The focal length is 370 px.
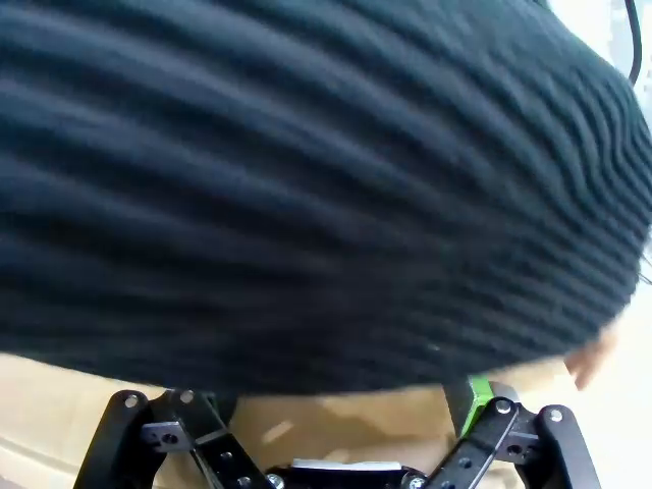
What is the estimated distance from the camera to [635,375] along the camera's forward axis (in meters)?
0.35

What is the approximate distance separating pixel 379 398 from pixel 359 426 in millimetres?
28

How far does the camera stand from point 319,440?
224mm

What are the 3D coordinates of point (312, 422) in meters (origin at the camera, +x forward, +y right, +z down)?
(0.235, -0.010, 0.118)

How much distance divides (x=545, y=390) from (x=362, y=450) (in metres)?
0.16

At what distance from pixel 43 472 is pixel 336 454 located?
0.21 meters

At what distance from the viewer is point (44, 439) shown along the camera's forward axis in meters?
0.18

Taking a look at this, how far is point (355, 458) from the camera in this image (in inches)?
8.39

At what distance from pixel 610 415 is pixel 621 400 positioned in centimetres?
2.6

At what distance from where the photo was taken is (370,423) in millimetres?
236

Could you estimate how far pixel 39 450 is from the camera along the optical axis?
176mm

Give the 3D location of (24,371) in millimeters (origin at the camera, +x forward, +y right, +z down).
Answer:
(226, -256, 103)

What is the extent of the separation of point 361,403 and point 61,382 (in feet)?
0.78

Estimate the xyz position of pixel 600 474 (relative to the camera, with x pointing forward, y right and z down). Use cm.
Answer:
(18.3, 20.6, 16.8)

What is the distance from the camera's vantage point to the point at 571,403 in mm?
241

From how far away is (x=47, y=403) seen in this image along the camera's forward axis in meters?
0.21

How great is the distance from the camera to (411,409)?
24.7 cm
